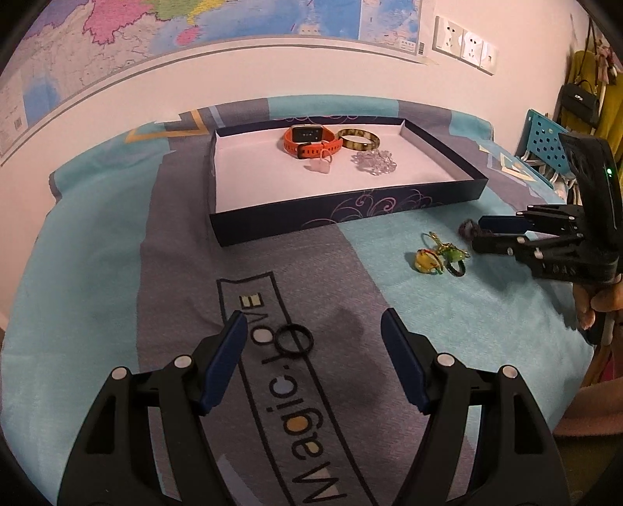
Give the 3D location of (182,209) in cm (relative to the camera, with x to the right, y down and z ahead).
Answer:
(-12.4, -4.0, 19.9)

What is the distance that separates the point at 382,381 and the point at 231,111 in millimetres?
387

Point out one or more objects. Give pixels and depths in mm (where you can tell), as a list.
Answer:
- shallow dark box (351, 214): 194 mm
- small pink ring (321, 164)
- brown mottled bangle (358, 140)
- small black ring (295, 339)
- clear bead bracelet (374, 162)
- orange watch (310, 142)

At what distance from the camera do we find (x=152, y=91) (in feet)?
0.801

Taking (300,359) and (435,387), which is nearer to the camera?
(435,387)

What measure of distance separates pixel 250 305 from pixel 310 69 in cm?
37.9

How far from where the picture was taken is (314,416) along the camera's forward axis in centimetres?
10.2

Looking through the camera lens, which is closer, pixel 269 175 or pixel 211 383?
pixel 211 383

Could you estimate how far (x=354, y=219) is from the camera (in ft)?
0.660

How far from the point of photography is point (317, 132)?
289 mm

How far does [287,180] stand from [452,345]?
206 millimetres

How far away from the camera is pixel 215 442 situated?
0.284 feet

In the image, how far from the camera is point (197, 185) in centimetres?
22.5

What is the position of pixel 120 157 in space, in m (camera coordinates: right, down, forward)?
(-0.313, -0.154, 0.272)

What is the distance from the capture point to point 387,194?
18.8 cm

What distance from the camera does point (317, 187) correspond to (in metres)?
0.227

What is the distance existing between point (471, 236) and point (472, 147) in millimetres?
318

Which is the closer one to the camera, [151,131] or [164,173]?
[164,173]
